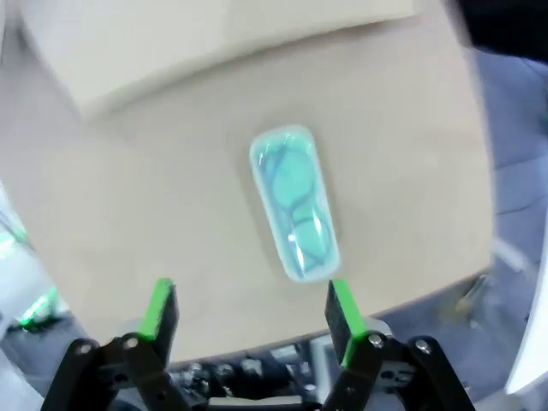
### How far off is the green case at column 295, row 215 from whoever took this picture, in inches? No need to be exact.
12 inches

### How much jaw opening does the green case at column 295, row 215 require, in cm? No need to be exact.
6 centimeters

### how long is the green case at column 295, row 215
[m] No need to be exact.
0.16 meters

